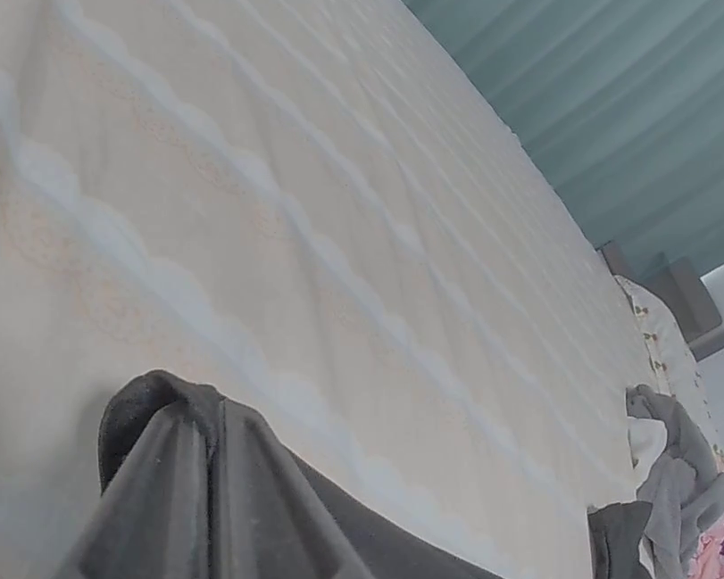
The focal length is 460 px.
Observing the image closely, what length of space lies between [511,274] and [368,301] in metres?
0.281

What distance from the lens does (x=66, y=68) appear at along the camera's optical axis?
13.5cm

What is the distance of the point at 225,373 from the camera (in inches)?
5.80

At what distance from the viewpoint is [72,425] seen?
0.101 metres

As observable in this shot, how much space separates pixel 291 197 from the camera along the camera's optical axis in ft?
0.722

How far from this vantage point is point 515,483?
0.291m

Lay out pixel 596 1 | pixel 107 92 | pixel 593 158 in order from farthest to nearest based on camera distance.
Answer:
pixel 593 158 → pixel 596 1 → pixel 107 92

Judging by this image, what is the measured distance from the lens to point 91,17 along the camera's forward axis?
155 mm

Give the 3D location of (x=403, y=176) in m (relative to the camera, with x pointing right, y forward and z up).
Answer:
(0.033, 0.353, 0.084)

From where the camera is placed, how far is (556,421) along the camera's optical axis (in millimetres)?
401

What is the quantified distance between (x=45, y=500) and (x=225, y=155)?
15.2 centimetres

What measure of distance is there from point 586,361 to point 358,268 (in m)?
0.461

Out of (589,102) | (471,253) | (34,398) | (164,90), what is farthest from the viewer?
(589,102)

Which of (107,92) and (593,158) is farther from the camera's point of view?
(593,158)

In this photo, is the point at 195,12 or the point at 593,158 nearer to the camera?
the point at 195,12

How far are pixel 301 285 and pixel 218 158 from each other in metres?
0.065

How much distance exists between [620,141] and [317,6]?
56.71 inches

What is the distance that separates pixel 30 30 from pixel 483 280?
35.8 centimetres

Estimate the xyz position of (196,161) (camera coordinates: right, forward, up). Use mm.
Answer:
(-66, 175, 51)

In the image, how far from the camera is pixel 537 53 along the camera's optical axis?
1331mm

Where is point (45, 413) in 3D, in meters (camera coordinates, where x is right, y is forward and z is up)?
(-0.073, 0.096, -0.034)

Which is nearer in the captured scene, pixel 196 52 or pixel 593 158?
pixel 196 52

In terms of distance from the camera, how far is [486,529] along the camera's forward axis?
9.58 inches
